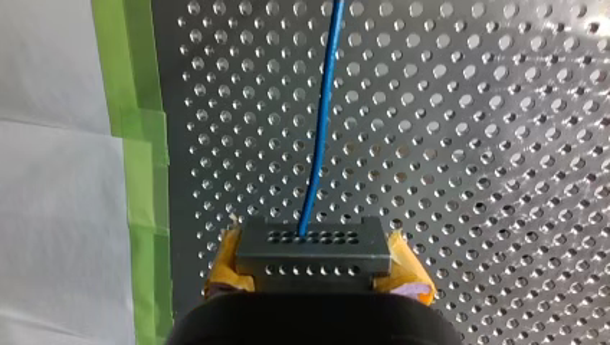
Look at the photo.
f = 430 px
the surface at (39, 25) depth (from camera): 35 centimetres.
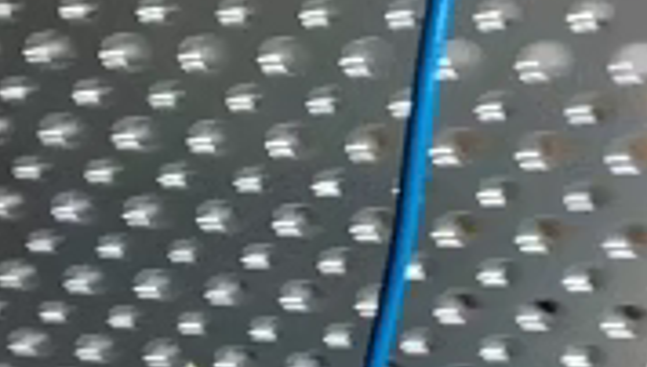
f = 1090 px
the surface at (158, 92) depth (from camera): 27 centimetres.
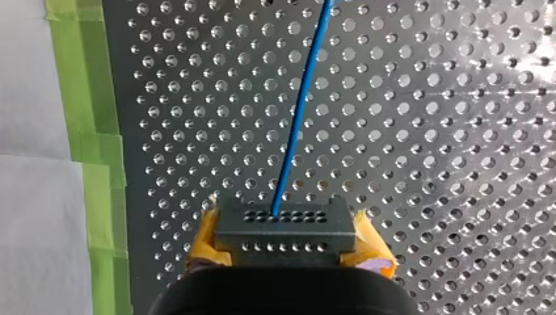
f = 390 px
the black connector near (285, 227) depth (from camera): 11 centimetres.
